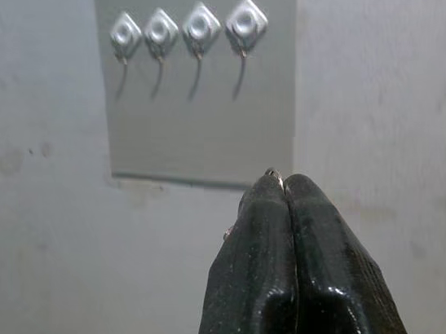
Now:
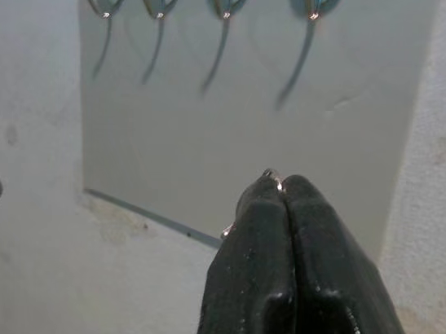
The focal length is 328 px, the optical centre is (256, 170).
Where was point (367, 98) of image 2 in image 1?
[274, 90]
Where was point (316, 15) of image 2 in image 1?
[245, 55]
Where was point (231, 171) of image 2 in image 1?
[212, 140]
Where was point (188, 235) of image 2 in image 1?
[191, 185]
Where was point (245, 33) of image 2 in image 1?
[210, 65]
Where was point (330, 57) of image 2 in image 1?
[255, 73]
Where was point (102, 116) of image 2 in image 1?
[124, 123]
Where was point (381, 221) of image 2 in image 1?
[291, 149]
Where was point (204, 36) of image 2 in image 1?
[188, 68]
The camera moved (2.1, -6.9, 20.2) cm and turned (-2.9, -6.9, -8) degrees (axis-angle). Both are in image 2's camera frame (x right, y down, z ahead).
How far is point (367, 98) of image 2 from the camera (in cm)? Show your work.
Same point in image 1: (274, 90)
Lens distortion: small
Without the rotation = (274, 90) rotated by (2.9, 6.9, 8) degrees = (327, 77)
Disparity in x = 327 - 367 = -40 px
Pixels from centre = 327 - 256 = 71 px
Depth = (focal length * move right - pixels from centre * move ahead) / disparity = (328 * 2.1 - 71 * 20.2) / (-40) = (688.8 - 1434.2) / (-40) = -745.4 / (-40) = 18.6 cm
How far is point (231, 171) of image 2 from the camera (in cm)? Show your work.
Same point in image 1: (212, 140)
Lens distortion: small
Without the rotation = (212, 140) rotated by (2.9, 6.9, 8) degrees = (257, 120)
Disparity in y = 120 - 171 = -51 px
Pixels from centre = 120 - 170 = -50 px
Depth = (focal length * move down - pixels from centre * move ahead) / disparity = (328 * (-6.9) - (-50) * 20.2) / (-51) = (-2263.2 - (-1010)) / (-51) = -1253.2 / (-51) = 24.6 cm
